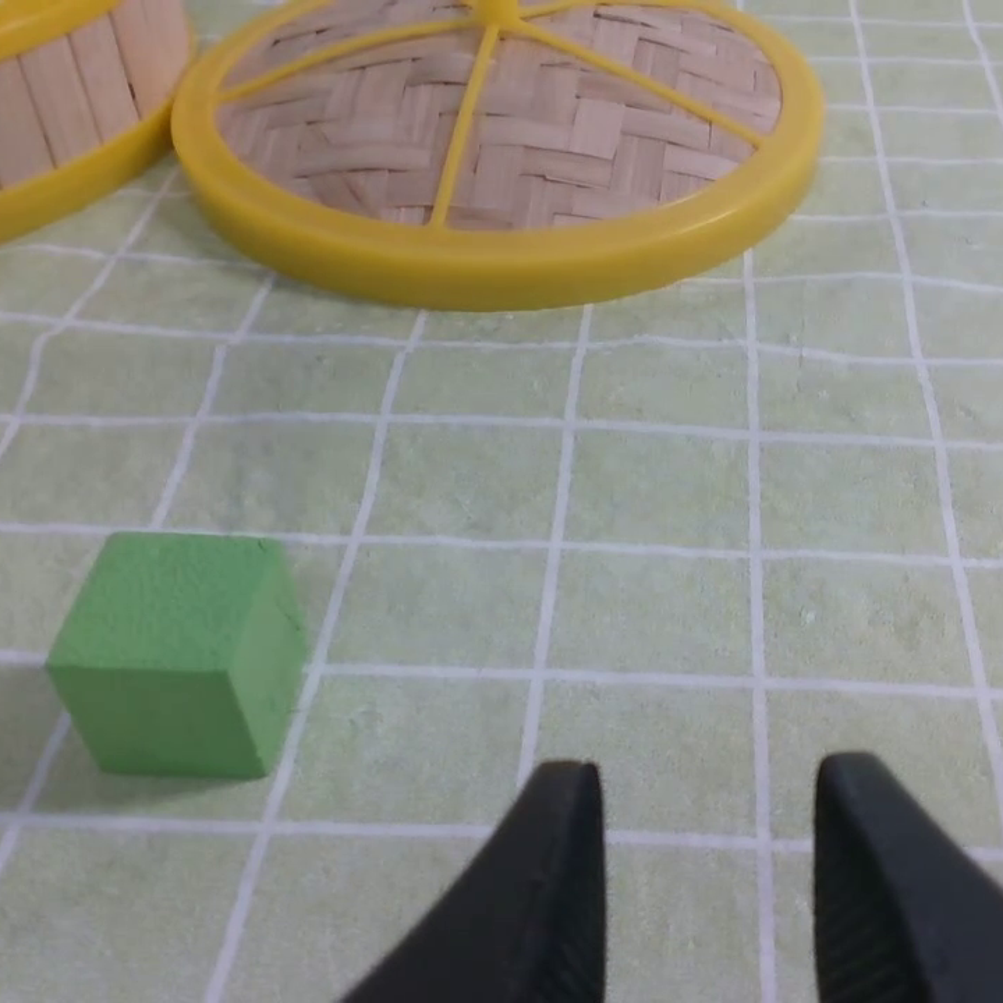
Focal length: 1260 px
The cube near x=174, y=656 is at a depth of 0.231m.
A gripper closing on the cube near x=174, y=656 needs an opening of about 0.051m.
